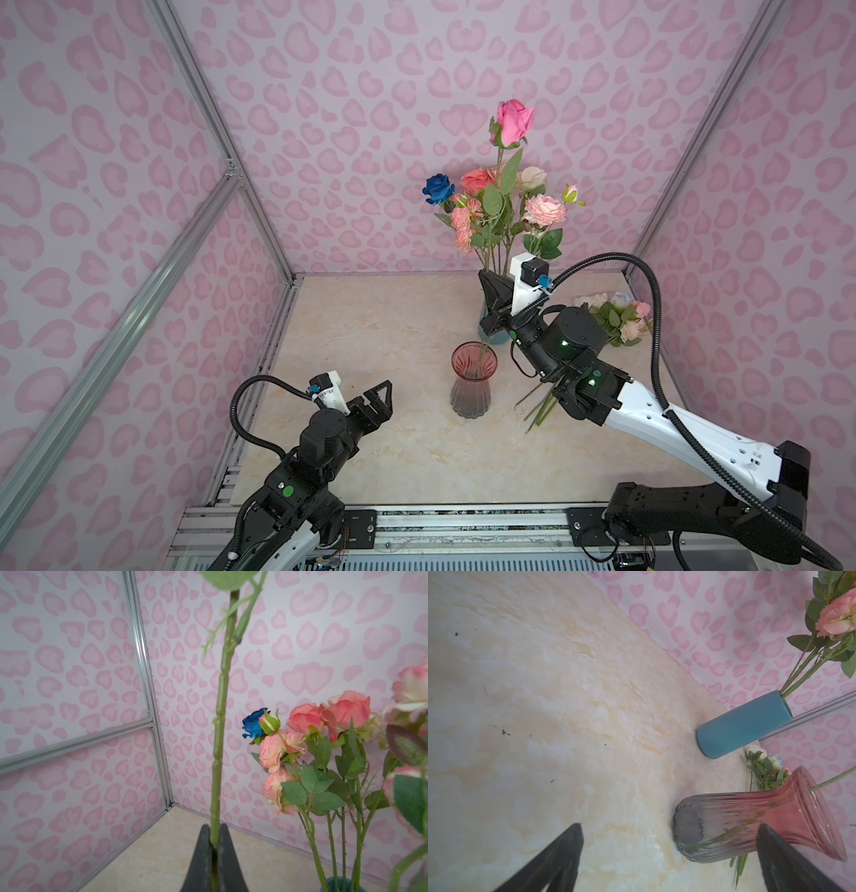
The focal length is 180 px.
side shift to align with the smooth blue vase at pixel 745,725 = Right 18.4 cm.
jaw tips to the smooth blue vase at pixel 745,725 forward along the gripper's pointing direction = 31.0 cm.
